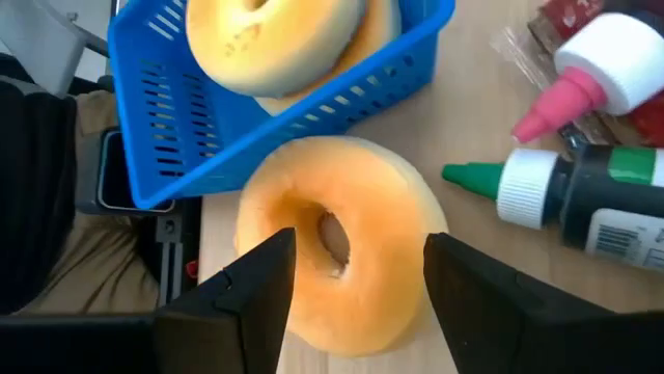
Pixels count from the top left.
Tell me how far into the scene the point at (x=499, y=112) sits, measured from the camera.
Approx. 13.9 cm

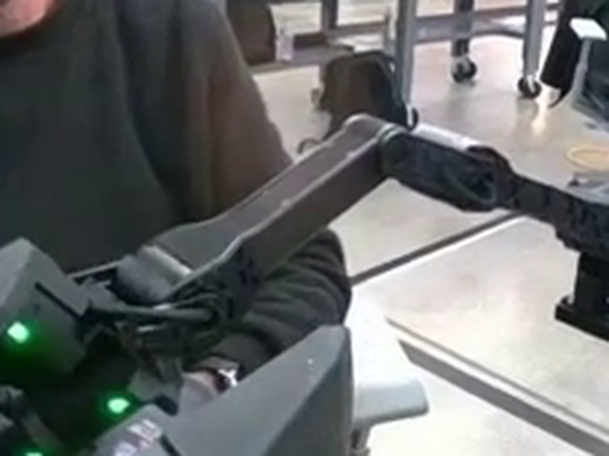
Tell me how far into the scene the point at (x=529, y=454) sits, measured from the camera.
Approx. 206.0 cm

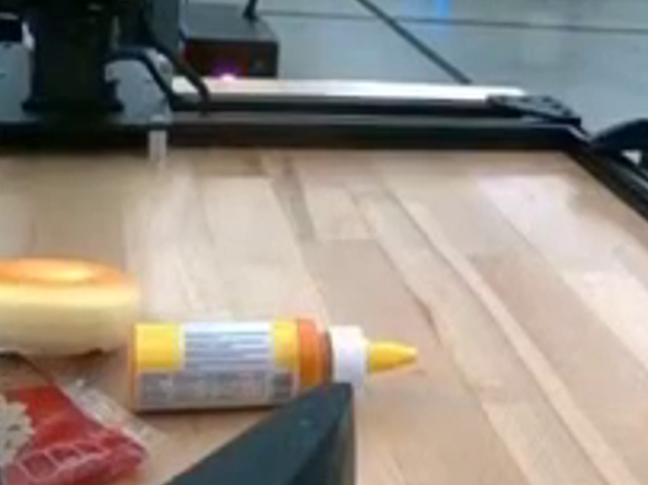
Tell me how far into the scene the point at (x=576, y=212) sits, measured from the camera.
Approx. 67.6 cm

